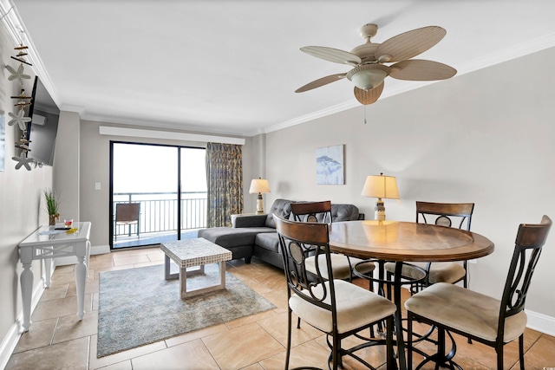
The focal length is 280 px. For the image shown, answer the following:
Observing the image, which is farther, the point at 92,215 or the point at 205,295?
the point at 92,215

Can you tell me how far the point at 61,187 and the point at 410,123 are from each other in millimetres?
4908

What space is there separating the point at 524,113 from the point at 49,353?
4233 millimetres

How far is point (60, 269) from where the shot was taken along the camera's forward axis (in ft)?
13.1

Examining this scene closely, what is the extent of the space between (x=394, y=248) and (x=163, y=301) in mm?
2459

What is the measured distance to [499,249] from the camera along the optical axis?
262 centimetres

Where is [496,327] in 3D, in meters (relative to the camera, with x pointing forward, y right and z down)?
(1.36, 1.05, 0.68)

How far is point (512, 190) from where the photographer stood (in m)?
2.53

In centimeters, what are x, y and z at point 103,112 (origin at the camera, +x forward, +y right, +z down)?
(465, -286, -120)

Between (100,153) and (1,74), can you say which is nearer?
(1,74)

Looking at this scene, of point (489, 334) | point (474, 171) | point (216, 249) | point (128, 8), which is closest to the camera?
point (489, 334)

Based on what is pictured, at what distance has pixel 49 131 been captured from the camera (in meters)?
2.95

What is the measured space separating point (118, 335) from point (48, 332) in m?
0.60

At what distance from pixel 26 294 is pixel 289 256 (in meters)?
2.16

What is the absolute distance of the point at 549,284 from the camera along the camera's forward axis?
2.35 meters

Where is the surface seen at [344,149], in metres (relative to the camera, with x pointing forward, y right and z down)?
(4.25, 1.01, -0.53)

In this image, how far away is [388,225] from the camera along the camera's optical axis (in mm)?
2301

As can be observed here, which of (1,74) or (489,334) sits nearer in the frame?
(489,334)

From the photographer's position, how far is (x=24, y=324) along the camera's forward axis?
2309mm

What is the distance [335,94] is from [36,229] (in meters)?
3.78

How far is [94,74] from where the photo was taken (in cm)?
304

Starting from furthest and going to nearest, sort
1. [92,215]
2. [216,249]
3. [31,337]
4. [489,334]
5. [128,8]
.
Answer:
[92,215] → [216,249] → [31,337] → [128,8] → [489,334]

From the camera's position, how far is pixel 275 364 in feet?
6.32
